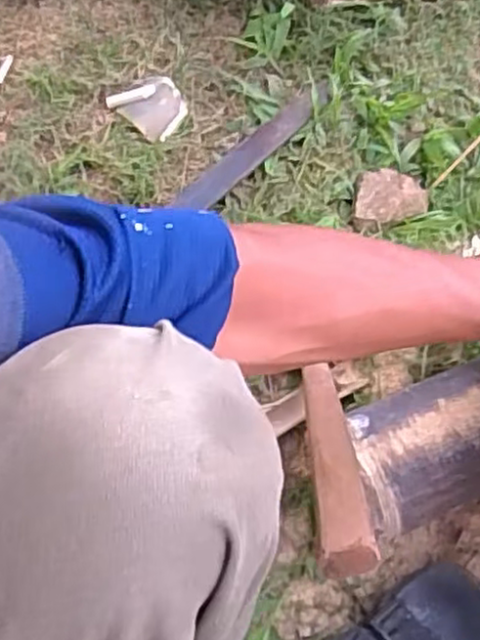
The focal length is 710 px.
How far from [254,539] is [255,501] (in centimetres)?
1.3

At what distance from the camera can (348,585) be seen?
2.022 feet

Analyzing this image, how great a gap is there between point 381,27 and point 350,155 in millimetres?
187

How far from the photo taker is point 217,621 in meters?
0.250

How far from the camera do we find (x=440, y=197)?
734 mm

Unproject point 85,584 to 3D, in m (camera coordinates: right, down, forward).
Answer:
(-0.043, 0.073, 0.213)

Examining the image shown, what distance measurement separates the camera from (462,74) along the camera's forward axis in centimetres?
80.6

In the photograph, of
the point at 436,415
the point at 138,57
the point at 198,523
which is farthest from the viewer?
the point at 138,57

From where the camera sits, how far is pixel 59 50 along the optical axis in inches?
32.39

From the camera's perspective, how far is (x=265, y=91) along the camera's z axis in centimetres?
80.1

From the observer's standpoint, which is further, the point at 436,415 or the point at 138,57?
the point at 138,57

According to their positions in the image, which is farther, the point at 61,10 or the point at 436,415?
the point at 61,10

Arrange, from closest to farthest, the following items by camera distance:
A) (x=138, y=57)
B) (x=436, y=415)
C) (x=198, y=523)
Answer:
1. (x=198, y=523)
2. (x=436, y=415)
3. (x=138, y=57)

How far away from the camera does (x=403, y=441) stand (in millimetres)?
555

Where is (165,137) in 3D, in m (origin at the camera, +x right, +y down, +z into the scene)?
(-0.082, -0.205, 0.785)

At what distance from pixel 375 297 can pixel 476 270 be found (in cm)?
8.6

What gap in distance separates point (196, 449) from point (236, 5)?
756 millimetres

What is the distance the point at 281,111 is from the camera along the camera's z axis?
778mm

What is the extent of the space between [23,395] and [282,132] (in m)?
0.596

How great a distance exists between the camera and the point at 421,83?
792 mm

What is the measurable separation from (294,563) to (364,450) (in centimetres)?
13.4

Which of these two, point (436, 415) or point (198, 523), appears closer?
point (198, 523)

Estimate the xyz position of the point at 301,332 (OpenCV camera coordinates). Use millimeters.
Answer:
(31, 6, 354)
